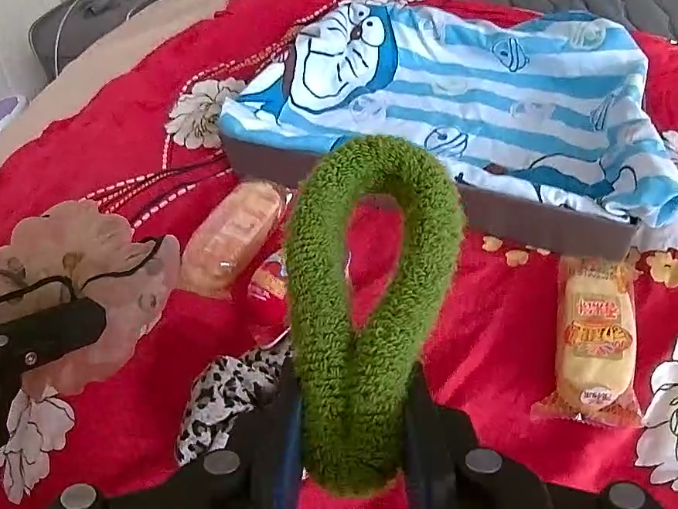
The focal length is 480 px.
[request] Which of the fuzzy green scrunchie or the blue striped cartoon cloth is the shorter distance from the camera?
[reply] fuzzy green scrunchie
[request] Not the length, the width: how wide is the fuzzy green scrunchie? Measure in cm. Just the number.
[reply] 3
[request] Let me check the distance from the fuzzy green scrunchie at (352, 376) to the blue striped cartoon cloth at (533, 111). Measure in cm. Just the number.
[reply] 34
